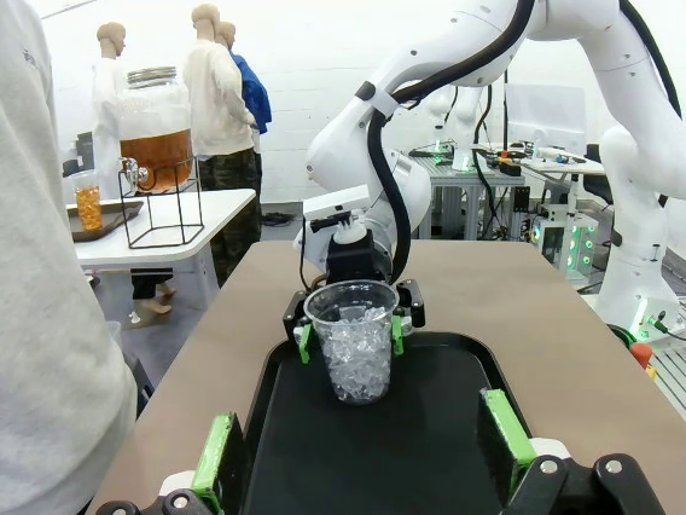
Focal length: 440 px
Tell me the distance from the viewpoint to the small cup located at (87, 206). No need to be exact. About 102 cm
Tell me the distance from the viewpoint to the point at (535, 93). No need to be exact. About 215 cm
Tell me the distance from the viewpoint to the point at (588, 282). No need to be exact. About 246 cm
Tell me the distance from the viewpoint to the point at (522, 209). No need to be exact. About 234 cm
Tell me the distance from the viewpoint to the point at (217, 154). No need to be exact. About 212 cm
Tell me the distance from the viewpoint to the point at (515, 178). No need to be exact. About 217 cm
